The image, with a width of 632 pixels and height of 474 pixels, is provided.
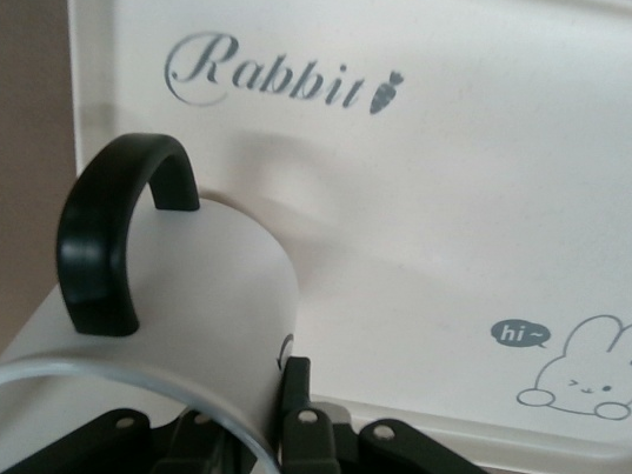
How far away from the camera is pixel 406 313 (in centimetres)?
21.5

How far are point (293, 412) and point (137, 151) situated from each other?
0.261ft

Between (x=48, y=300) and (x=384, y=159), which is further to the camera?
(x=384, y=159)

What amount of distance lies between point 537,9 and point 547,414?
0.198 metres

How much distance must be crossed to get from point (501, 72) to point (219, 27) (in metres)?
0.102

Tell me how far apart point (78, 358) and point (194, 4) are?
121mm

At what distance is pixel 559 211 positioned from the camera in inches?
7.40

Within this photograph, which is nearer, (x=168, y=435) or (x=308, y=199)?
(x=168, y=435)

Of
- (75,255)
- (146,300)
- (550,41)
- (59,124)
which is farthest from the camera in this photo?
(59,124)

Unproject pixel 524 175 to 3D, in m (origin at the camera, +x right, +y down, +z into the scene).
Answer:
(0.082, -0.024, 0.181)

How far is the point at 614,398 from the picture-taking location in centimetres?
23.6

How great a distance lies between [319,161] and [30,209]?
131mm

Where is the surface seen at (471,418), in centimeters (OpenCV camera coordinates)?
(8.3, 9.7, 24.6)

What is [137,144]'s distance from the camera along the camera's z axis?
0.378 feet

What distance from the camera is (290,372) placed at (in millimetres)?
149

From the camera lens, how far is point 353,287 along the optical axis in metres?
0.210

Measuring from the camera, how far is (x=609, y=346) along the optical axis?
220mm

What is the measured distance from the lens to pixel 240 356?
4.96 inches

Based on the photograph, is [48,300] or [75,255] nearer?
[75,255]

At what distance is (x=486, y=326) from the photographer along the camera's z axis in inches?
8.55

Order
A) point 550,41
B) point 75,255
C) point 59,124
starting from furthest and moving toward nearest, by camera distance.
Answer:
1. point 59,124
2. point 550,41
3. point 75,255

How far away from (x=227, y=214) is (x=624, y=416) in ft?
0.755

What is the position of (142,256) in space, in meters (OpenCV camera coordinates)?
(-0.052, 0.006, 0.135)
